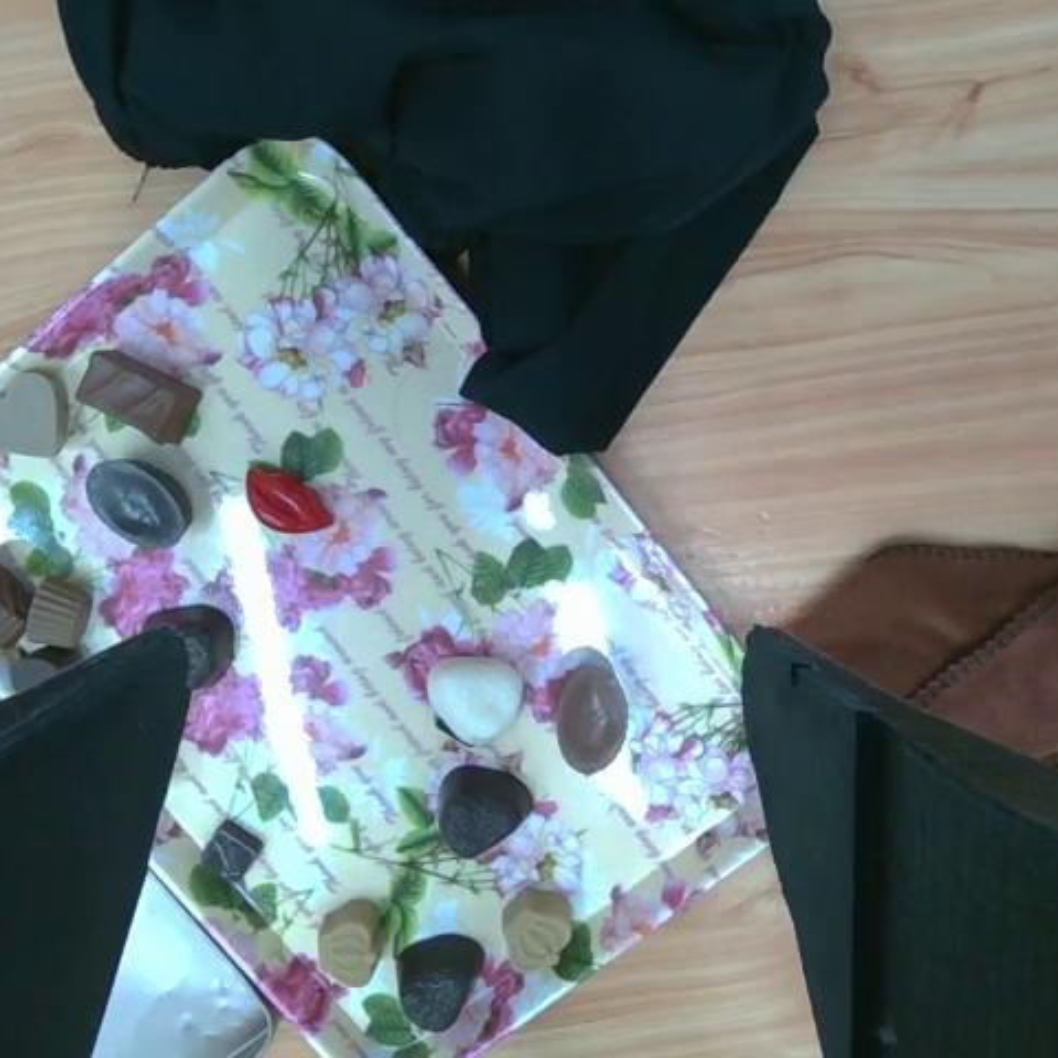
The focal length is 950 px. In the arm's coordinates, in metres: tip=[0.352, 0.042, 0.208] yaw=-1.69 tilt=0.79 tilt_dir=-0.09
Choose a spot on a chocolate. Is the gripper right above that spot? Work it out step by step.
Chocolate: pixel (481, 810)
Spot straight below the gripper: (502, 536)
Error right in the picture: about -0.007 m
Error up in the picture: about -0.094 m
Picture right, in the arm's axes = (cos(yaw), sin(yaw)) = (cos(-1.69), sin(-1.69)) = (-0.119, -0.993)
Picture up, in the arm's axes = (-sin(yaw), cos(yaw)) = (0.993, -0.119)
Move = error right * picture right + error up * picture up = -0.007 * (-0.119, -0.993) + (-0.094) * (0.993, -0.119) = (-0.093, 0.018) m
New position = tip + move = (0.352, 0.042) + (-0.093, 0.018) = (0.259, 0.060) m
Distance to move = sqrt((-0.093)^2 + 0.018^2) = 0.095 m
Lined up (within 0.02 m)? 0.095 >= 0.02, so no
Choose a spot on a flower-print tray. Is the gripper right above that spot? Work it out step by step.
Flower-print tray: pixel (545, 574)
Spot straight below the gripper: (502, 536)
Error right in the picture: about 0.015 m
Error up in the picture: about -0.012 m
Picture right, in the arm's axes = (cos(yaw), sin(yaw)) = (cos(-1.69), sin(-1.69)) = (-0.119, -0.993)
Picture up, in the arm's axes = (-sin(yaw), cos(yaw)) = (0.993, -0.119)
Move = error right * picture right + error up * picture up = 0.015 * (-0.119, -0.993) + (-0.012) * (0.993, -0.119) = (-0.014, -0.013) m
New position = tip + move = (0.352, 0.042) + (-0.014, -0.013) = (0.338, 0.029) m
Distance to move = sqrt((-0.014)^2 + (-0.013)^2) = 0.019 m
Lined up (within 0.02 m)? 0.019 < 0.02, so yes
